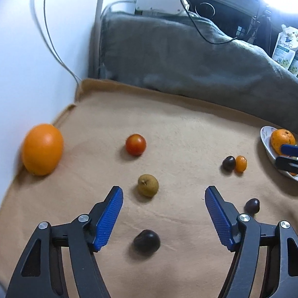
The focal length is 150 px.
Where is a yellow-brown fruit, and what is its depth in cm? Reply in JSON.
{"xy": [148, 188], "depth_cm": 16.7}
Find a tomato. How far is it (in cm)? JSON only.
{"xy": [136, 144], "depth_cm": 20.8}
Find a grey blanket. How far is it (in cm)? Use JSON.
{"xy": [191, 55], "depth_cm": 27.0}
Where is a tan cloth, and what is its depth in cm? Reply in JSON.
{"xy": [191, 123], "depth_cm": 29.9}
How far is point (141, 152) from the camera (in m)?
0.21
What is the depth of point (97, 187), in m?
0.17
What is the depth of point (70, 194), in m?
0.15
